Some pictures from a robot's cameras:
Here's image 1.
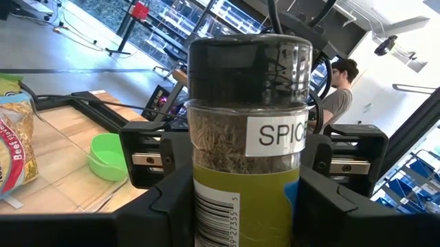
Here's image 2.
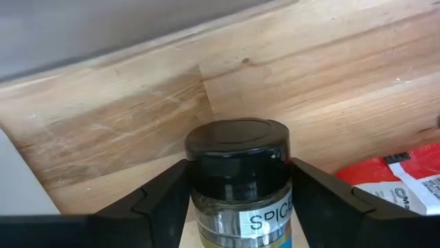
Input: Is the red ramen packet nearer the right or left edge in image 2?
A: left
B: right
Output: B: right
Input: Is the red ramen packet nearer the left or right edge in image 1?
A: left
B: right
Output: A: left
